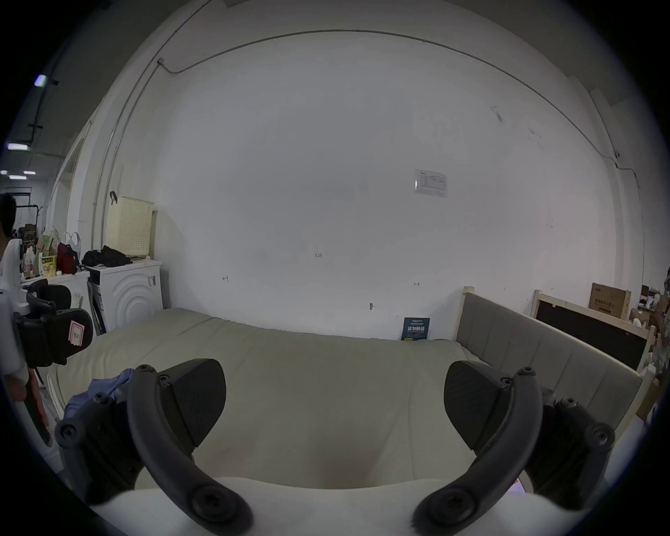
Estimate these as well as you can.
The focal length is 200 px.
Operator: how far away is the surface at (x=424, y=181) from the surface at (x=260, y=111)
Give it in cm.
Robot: 127.4 centimetres
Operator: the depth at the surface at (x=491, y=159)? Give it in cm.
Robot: 101.9 centimetres
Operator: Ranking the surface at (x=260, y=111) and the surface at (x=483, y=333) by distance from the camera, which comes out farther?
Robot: The surface at (x=260, y=111)
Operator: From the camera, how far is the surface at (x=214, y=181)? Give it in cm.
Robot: 117.2 centimetres
